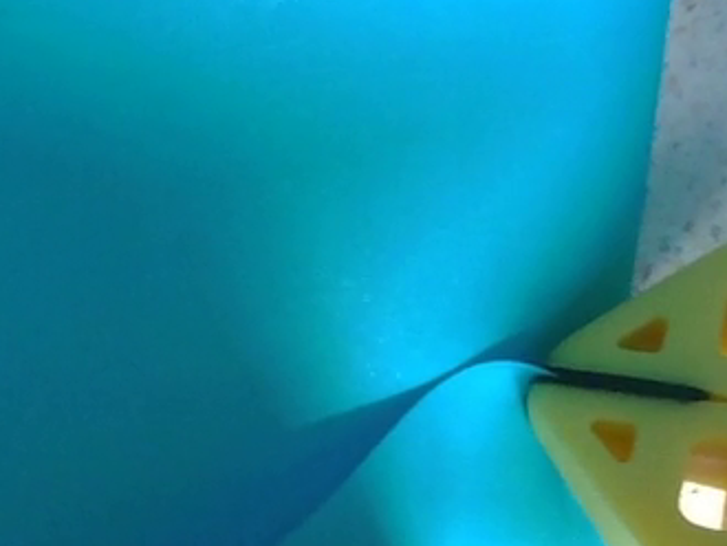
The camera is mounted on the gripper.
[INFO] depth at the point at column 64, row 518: 8 centimetres
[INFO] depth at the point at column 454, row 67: 9 centimetres
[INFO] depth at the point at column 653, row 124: 11 centimetres
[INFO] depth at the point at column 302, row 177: 8 centimetres
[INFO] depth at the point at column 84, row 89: 7 centimetres
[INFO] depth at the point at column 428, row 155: 9 centimetres
